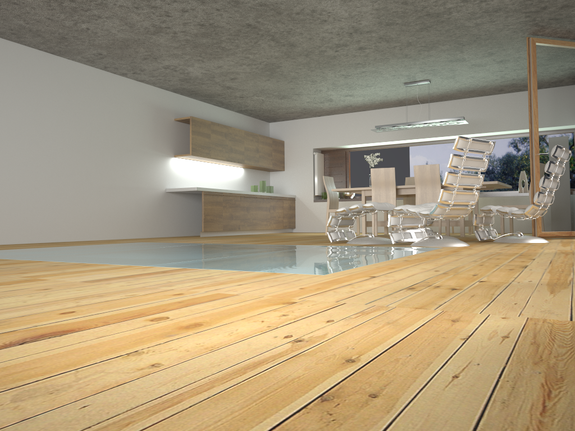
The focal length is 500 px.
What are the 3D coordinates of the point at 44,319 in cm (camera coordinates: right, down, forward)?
(-62, 30, 127)

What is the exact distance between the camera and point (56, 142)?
6504 mm

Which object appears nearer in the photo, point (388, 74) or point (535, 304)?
point (535, 304)

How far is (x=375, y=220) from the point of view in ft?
25.6

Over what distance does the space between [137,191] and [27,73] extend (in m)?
2.28

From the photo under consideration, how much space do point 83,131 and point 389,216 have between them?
4438 millimetres

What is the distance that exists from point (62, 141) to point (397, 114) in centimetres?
607

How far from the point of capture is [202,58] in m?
6.72

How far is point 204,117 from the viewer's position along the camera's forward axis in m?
9.17

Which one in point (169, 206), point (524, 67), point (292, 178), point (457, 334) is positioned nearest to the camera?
point (457, 334)

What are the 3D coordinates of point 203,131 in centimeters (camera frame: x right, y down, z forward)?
(-144, -118, 853)

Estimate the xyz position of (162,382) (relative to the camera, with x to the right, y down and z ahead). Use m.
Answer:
(-0.19, 0.28, 0.77)

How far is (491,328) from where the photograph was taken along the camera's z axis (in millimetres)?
1120

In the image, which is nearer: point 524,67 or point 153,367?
point 153,367

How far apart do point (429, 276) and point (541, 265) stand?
840mm

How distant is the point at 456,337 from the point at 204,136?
7.84 m

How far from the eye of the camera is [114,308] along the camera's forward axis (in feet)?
4.66

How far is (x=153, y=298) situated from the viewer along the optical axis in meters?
1.60

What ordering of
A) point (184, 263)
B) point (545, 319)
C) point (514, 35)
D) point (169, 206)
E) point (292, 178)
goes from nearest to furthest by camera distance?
point (545, 319), point (184, 263), point (514, 35), point (169, 206), point (292, 178)

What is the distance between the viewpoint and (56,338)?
42.0 inches

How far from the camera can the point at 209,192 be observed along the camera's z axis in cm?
821

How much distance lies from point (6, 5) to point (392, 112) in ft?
22.4

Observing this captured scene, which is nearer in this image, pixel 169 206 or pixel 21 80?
pixel 21 80
